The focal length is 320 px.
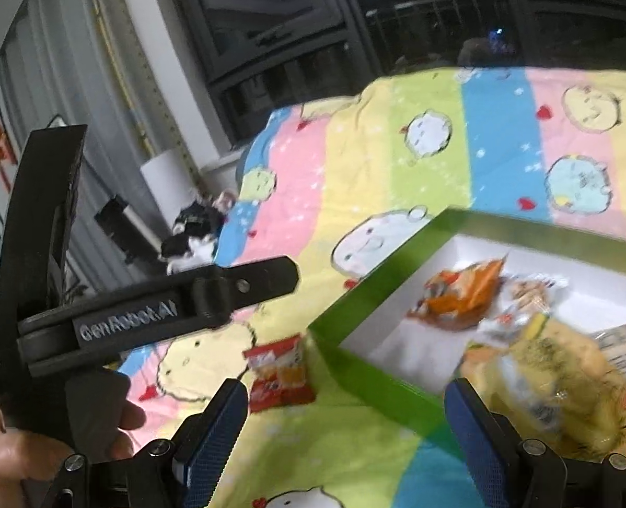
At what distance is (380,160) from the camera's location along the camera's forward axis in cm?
49.8

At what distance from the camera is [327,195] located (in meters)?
0.541

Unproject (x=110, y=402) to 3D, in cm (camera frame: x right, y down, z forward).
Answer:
(-8.3, 5.5, 10.0)

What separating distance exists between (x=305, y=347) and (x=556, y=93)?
52.2cm

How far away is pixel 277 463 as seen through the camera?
0.213 metres

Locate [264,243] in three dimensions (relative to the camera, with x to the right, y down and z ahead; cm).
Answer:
(-8.3, -2.0, 55.2)

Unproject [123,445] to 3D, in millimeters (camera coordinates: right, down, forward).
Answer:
(-85, 77, 103)

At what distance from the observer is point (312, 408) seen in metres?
0.249

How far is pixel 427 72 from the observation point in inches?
19.25

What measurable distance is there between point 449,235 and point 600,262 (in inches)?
6.33

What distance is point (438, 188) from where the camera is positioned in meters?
0.455

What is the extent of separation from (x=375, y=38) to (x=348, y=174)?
76.7 cm

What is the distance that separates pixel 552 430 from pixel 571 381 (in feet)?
0.087

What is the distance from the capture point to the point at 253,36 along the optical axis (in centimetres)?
103.9

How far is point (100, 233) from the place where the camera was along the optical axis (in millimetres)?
1637

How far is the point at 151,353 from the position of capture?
0.398 meters

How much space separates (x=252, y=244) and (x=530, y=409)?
496 mm

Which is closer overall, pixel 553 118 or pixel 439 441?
pixel 439 441

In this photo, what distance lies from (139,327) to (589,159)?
532 mm

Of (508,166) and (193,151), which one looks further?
(193,151)

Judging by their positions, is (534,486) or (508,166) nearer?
(534,486)

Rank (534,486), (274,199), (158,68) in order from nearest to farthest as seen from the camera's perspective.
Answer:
(534,486) < (274,199) < (158,68)

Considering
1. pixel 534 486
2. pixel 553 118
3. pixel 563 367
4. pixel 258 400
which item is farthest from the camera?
pixel 553 118
